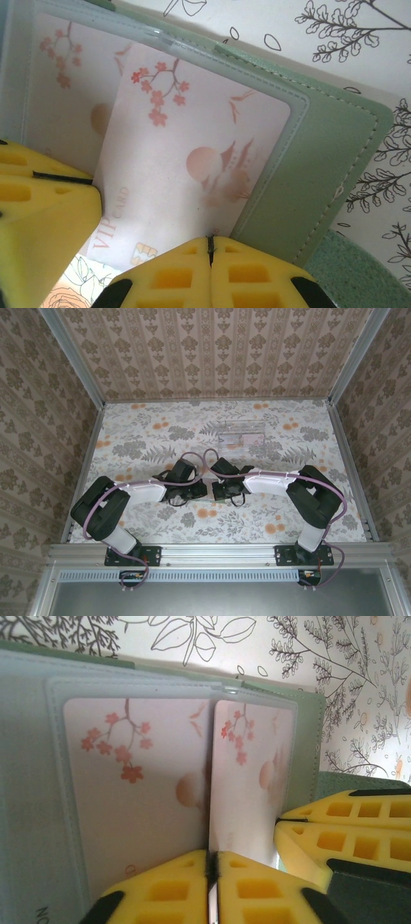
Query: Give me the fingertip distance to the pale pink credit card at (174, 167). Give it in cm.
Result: 3.4 centimeters
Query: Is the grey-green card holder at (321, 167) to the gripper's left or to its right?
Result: right
